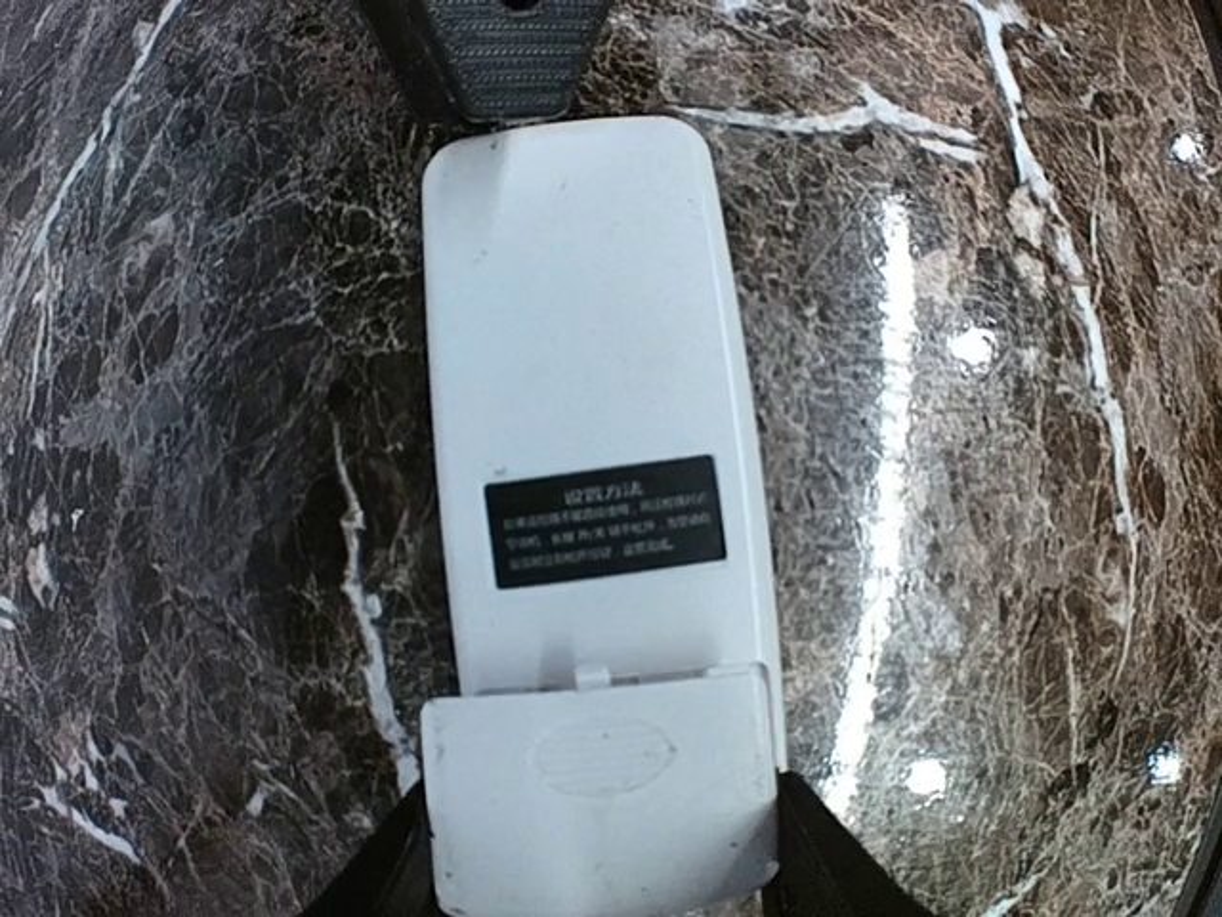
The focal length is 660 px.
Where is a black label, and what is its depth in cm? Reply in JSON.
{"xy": [638, 516], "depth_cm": 10.3}
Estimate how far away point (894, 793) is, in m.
0.117
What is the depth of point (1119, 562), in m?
0.117
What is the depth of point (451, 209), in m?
0.107
